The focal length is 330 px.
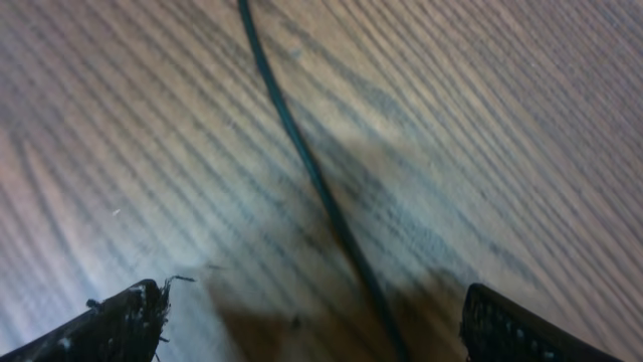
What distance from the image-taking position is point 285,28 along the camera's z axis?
12.4cm

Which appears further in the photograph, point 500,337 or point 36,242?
point 36,242

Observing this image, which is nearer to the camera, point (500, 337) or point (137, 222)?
point (500, 337)

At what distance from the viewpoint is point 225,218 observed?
0.12 metres

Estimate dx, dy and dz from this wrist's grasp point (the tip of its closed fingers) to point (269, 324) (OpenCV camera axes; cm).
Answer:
(-1.7, 1.5, 1.8)

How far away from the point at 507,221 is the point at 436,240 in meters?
0.03

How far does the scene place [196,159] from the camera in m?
0.12

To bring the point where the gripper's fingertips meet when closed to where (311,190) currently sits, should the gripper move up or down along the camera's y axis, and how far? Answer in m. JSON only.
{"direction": "up", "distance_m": 0.031}

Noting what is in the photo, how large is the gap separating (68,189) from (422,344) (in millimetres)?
139

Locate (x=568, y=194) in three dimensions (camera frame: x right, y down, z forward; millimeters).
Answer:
(88, 5, 114)

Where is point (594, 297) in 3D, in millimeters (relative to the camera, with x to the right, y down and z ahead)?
(94, 40, 110)

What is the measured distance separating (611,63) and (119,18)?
187 mm

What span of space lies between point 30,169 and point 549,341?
16.7 centimetres

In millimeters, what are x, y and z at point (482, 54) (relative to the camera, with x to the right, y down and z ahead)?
(61, -46, 121)

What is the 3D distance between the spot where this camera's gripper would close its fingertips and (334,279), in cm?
2.0

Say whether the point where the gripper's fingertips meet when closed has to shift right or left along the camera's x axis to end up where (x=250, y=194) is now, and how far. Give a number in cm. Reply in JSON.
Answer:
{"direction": "left", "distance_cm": 2.4}

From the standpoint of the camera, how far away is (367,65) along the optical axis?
12.2 cm

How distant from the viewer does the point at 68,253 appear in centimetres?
11.7

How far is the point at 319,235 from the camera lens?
0.12 meters

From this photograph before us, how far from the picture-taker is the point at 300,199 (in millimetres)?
117

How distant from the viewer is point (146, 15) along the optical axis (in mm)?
127

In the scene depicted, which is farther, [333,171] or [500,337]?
[333,171]

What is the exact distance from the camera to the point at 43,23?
0.419 ft

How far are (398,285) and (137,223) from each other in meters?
0.10

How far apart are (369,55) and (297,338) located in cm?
10.5
